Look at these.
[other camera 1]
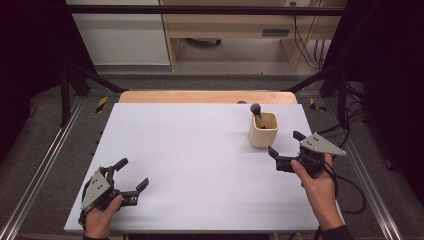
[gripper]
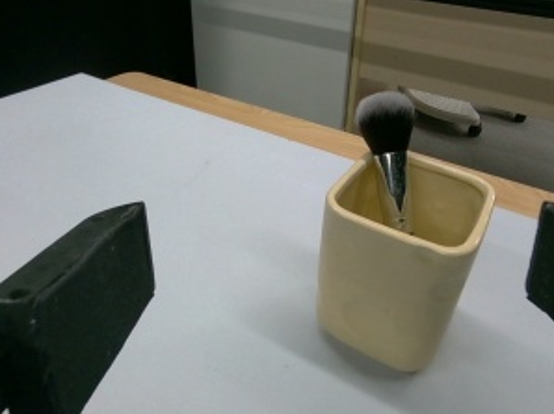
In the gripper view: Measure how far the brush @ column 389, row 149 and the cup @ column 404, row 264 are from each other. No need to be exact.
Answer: 7 centimetres
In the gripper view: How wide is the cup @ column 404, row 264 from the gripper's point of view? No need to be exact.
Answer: 8 centimetres
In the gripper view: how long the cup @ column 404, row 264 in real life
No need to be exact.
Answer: 13 centimetres
